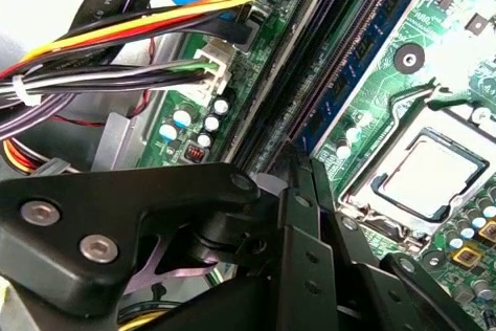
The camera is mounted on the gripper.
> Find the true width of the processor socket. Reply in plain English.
Side to side, the width of the processor socket is about 6.1 cm.
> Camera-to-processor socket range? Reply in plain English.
The depth of the processor socket is 17.8 cm.
